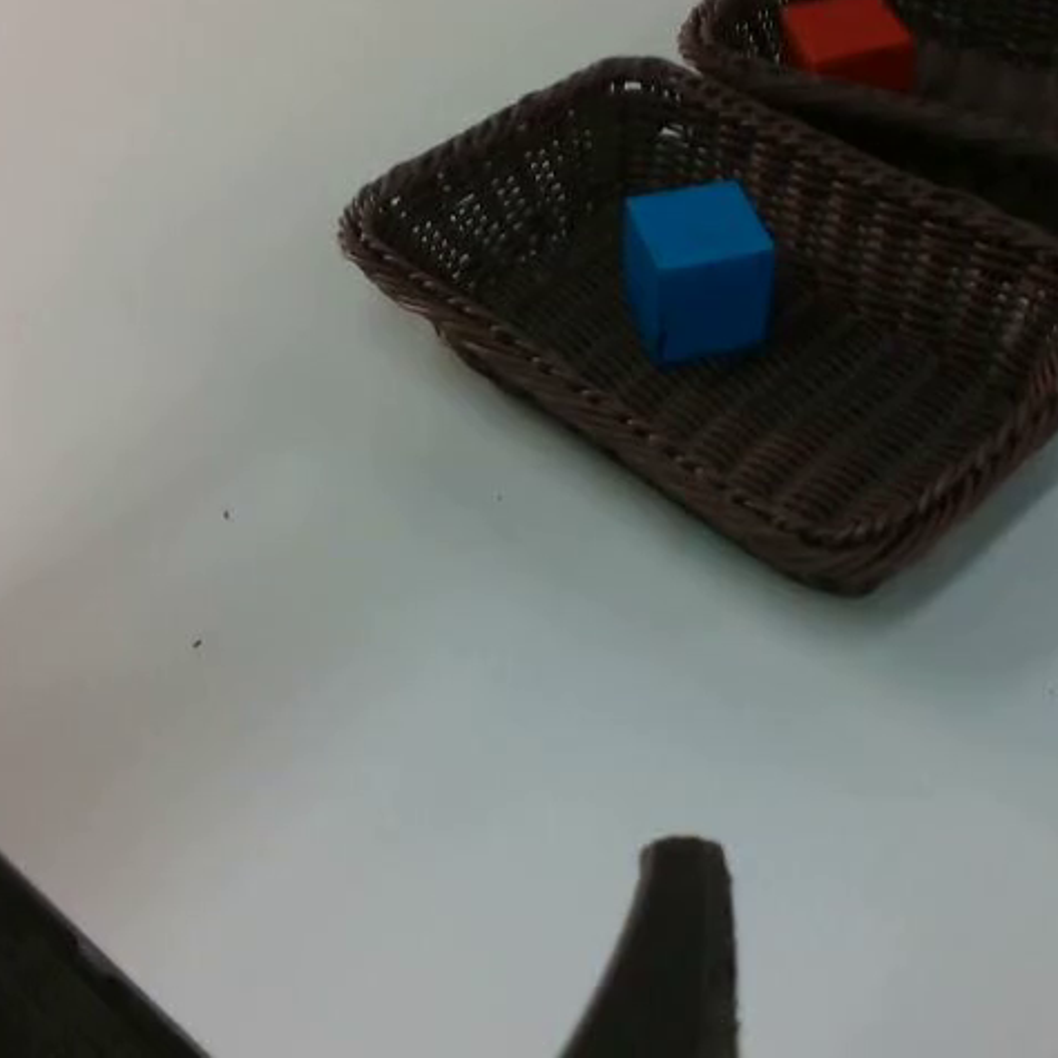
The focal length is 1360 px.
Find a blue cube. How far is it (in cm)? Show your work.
Location: (695, 242)
Edge pixels: (685, 188), (713, 353)
Span in the image = sqrt((713 - 685)^2 + (353 - 188)^2) = 167 px
Real span: about 6.8 cm
Depth = focal length * real span / span in the image = 1360 * 6.8 / 167 = 55.4 cm
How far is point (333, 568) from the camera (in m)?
0.523
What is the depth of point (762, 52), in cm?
68.1
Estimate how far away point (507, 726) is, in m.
0.471
